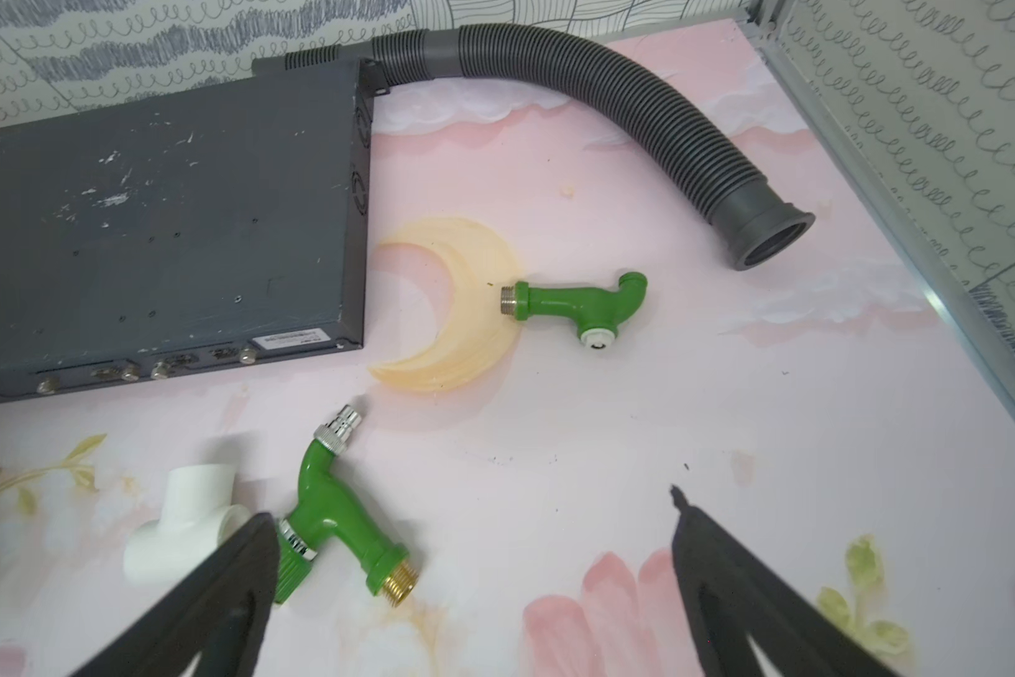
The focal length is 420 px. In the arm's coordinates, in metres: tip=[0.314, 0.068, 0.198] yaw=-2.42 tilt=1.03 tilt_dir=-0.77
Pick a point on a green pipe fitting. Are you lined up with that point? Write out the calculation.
Green pipe fitting: at (600, 310)
Spot straight below the gripper: (513, 563)
Error right in the picture ≈ 0.067 m
Error up in the picture ≈ 0.142 m
Picture right, in the arm's axes = (cos(yaw), sin(yaw)) = (cos(-2.42), sin(-2.42)) = (-0.751, -0.661)
Picture up, in the arm's axes = (-sin(yaw), cos(yaw)) = (0.661, -0.751)
Move = error right × picture right + error up × picture up = 0.067 × (-0.751, -0.661) + 0.142 × (0.661, -0.751) = (0.044, -0.151) m
New position = tip + move = (0.314, 0.068) + (0.044, -0.151) = (0.358, -0.083) m
Distance to move = √(0.044² + (-0.151)²) = 0.157 m
Lined up (within 0.02 m)? 0.157 ≥ 0.02, so no
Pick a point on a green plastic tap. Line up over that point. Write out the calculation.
Green plastic tap: at (326, 514)
Spot straight below the gripper: (513, 563)
Error right in the picture ≈ -0.111 m
Error up in the picture ≈ 0.023 m
Picture right, in the arm's axes = (cos(yaw), sin(yaw)) = (cos(-2.42), sin(-2.42)) = (-0.751, -0.661)
Picture up, in the arm's axes = (-sin(yaw), cos(yaw)) = (0.661, -0.751)
Move = error right × picture right + error up × picture up = -0.111 × (-0.751, -0.661) + 0.023 × (0.661, -0.751) = (0.099, 0.056) m
New position = tip + move = (0.314, 0.068) + (0.099, 0.056) = (0.413, 0.124) m
Distance to move = √(0.099² + 0.056²) = 0.114 m
Lined up to begin with (within 0.02 m)? 0.114 ≥ 0.02, so no
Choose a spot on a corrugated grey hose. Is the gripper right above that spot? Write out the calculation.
Corrugated grey hose: at (559, 61)
Spot straight below the gripper: (513, 563)
Error right in the picture ≈ 0.062 m
Error up in the picture ≈ 0.377 m
Picture right, in the arm's axes = (cos(yaw), sin(yaw)) = (cos(-2.42), sin(-2.42)) = (-0.751, -0.661)
Picture up, in the arm's axes = (-sin(yaw), cos(yaw)) = (0.661, -0.751)
Move = error right × picture right + error up × picture up = 0.062 × (-0.751, -0.661) + 0.377 × (0.661, -0.751) = (0.203, -0.324) m
New position = tip + move = (0.314, 0.068) + (0.203, -0.324) = (0.517, -0.256) m
Distance to move = √(0.203² + (-0.324)²) = 0.382 m
Lined up (within 0.02 m)? 0.382 ≥ 0.02, so no
